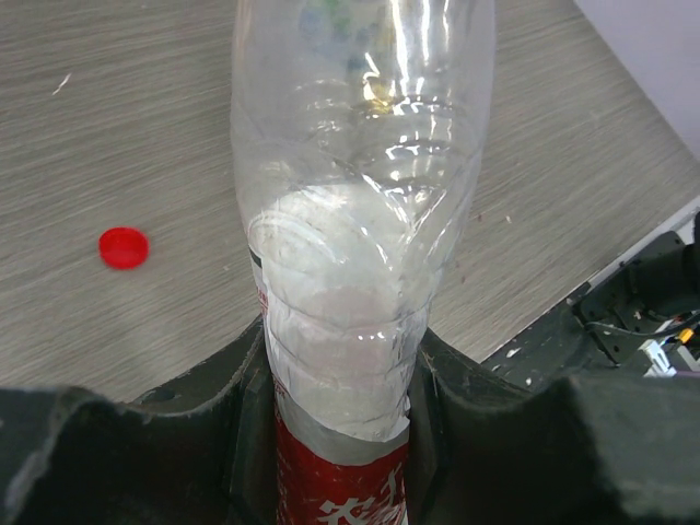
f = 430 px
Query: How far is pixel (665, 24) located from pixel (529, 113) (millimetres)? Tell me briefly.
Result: From pixel (665, 24) to pixel (529, 113) it is 272 millimetres.
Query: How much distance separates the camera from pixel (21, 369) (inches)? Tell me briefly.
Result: Pixel (21, 369) appears at a camera distance of 10.8 inches.
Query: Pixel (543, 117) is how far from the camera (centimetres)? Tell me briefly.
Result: In this image, the depth of pixel (543, 117) is roughly 51.0 centimetres.
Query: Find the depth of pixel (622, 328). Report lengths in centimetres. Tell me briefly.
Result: Pixel (622, 328) has a depth from the camera of 42.6 centimetres.
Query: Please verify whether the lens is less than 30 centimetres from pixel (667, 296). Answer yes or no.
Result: no
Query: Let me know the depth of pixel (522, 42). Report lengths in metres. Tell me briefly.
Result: From the lens, pixel (522, 42) is about 0.547 metres away.
